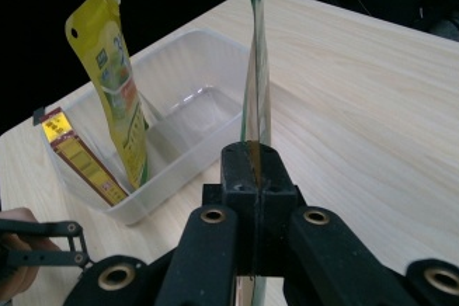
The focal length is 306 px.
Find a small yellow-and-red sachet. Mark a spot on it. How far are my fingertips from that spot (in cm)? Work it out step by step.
Where the fingertips would meet: at (239, 160), depth ≈ 11.2 cm
Small yellow-and-red sachet: at (83, 162), depth ≈ 28.4 cm
Forward = object depth - fingertip depth = 28.4 - 11.2 = 17.2 cm
Right of the fingertips ≈ -13.2 cm
Down from the fingertips ≈ 1.1 cm
Distance = √(forward² + right² + down²) = √(17.2² + (-13.2)² + 1.1²) = 21.7 cm
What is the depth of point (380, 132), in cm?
33.1
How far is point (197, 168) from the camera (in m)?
0.347
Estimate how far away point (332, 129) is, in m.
0.352
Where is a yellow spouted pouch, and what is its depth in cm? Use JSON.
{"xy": [109, 81], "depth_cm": 25.0}
